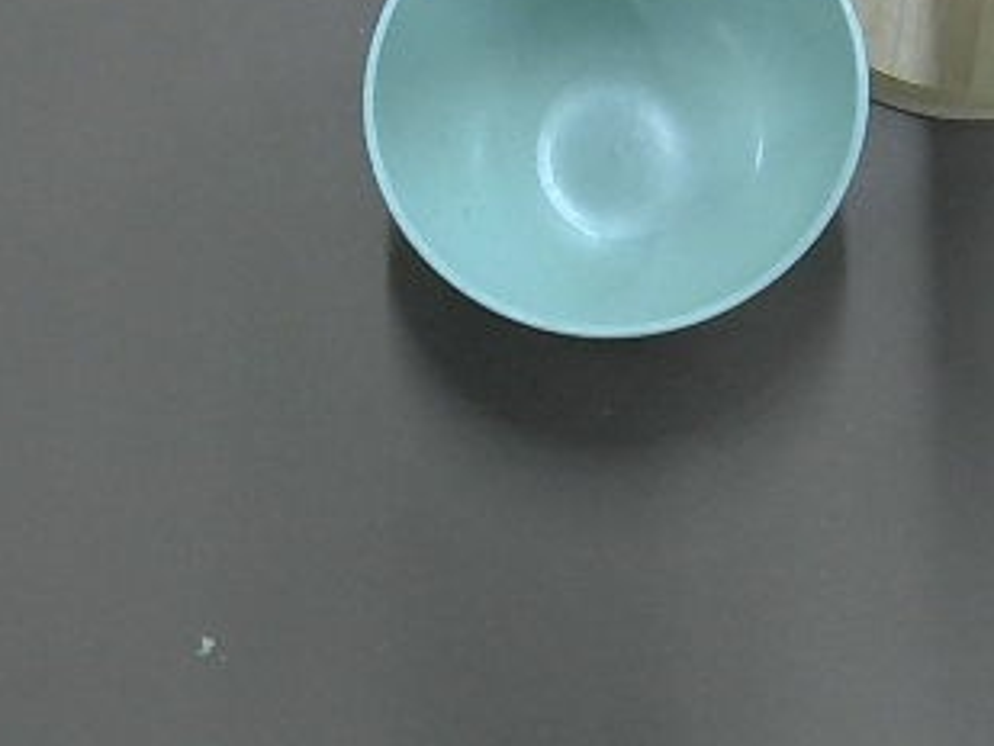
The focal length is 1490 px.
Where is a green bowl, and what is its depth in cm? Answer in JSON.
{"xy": [612, 62], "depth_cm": 44.5}
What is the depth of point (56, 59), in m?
0.476
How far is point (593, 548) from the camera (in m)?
0.431
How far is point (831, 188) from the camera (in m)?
0.388
